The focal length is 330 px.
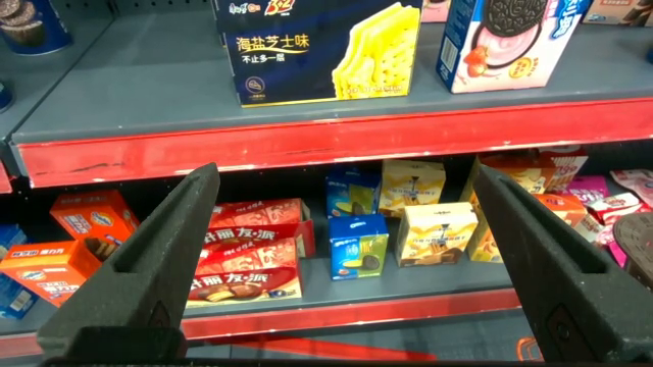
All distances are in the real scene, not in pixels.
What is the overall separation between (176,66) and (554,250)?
362mm

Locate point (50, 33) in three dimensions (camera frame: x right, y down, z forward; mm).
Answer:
(-306, -168, 369)

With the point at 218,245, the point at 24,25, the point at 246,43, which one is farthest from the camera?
the point at 218,245

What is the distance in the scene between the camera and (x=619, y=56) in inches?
13.34

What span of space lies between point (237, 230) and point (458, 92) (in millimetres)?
374

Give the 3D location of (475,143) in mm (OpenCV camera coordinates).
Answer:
(133, -36, 293)

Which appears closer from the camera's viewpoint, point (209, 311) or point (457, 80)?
point (457, 80)

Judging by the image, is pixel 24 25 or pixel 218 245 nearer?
pixel 24 25

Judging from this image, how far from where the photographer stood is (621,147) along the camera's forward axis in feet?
2.430

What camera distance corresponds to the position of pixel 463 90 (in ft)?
0.964

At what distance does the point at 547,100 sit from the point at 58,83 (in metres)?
0.464

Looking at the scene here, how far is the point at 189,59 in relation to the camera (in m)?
0.353

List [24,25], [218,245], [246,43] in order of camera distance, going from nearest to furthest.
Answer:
[246,43], [24,25], [218,245]

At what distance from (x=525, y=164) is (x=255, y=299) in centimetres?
50.7

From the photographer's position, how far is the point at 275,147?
0.903 feet

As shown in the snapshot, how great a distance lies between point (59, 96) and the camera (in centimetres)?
31.1

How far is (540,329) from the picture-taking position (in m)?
0.087

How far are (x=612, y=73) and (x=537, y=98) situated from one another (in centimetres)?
9.4

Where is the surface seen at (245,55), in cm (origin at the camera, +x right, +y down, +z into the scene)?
(-6.0, -9.7, 25.1)

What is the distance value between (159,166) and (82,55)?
21.2 cm

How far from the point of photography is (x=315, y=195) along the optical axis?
69.7 centimetres

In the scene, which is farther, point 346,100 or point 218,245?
point 218,245

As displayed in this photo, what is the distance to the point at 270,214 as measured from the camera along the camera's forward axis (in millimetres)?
536
